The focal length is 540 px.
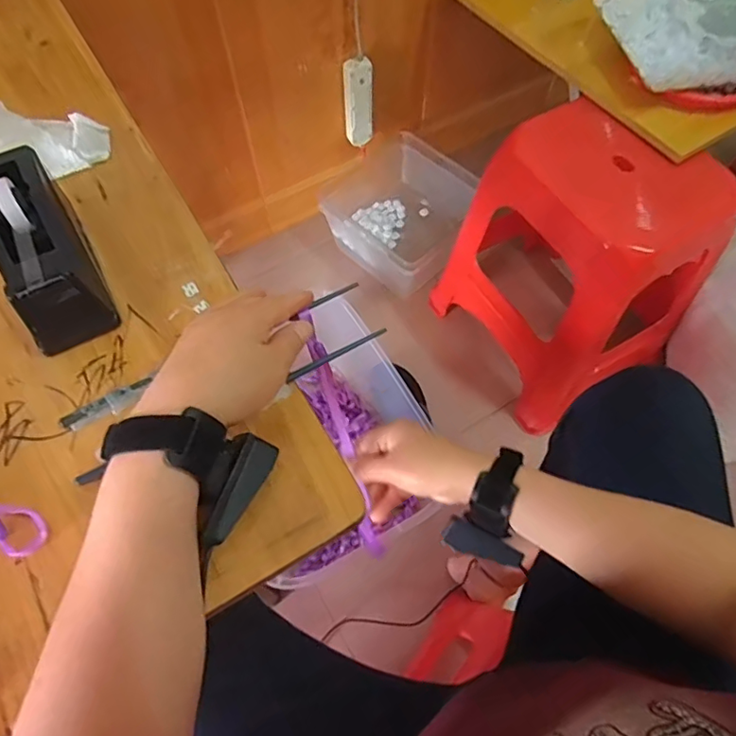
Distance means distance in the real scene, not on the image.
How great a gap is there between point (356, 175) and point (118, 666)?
4.065ft

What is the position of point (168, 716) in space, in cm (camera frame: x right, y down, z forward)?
(-10.3, 18.1, 28.3)

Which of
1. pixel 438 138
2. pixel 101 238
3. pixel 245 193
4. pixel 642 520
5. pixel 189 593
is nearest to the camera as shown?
pixel 189 593

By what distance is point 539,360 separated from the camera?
1033 mm

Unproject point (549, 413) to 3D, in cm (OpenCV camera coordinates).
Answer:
(35.4, 9.0, 106.4)

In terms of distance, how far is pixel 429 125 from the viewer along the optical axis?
54.02 inches

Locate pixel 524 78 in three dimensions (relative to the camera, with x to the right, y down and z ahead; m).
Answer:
(0.357, -0.659, 1.241)

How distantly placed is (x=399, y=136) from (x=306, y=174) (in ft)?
0.92

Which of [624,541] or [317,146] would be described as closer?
[624,541]

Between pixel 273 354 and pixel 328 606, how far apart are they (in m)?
0.79

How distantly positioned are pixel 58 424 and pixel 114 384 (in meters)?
0.05

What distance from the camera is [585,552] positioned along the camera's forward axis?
445 mm

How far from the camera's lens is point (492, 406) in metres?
1.18

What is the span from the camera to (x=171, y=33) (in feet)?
3.00

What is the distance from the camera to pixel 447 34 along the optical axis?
1.19 metres

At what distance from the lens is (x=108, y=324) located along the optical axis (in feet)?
1.39

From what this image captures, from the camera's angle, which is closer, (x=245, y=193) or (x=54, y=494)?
(x=54, y=494)

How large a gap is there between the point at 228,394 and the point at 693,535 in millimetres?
342

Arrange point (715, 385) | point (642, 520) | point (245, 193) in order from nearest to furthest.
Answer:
point (642, 520) < point (715, 385) < point (245, 193)

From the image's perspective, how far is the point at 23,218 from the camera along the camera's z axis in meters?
0.39

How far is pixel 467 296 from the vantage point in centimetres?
115.4

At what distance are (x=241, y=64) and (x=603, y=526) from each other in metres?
1.00

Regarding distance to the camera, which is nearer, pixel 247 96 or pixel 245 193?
pixel 247 96
